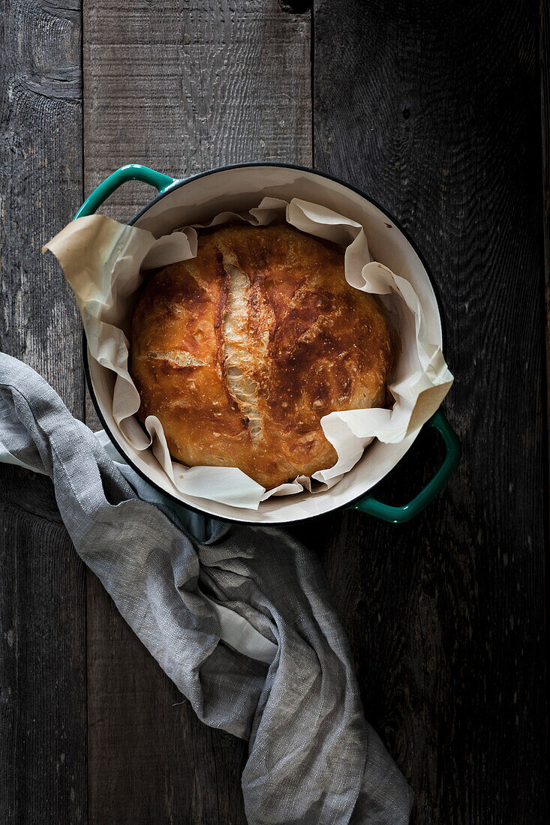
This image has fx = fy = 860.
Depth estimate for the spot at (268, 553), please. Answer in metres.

about 0.693 metres

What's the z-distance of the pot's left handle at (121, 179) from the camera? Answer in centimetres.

about 57.8 centimetres

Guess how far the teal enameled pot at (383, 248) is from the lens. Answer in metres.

about 0.625 metres

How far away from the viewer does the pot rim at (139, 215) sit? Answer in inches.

about 22.6 inches

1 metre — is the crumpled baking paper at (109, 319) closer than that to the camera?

yes

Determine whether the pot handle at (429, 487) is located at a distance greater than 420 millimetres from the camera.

yes

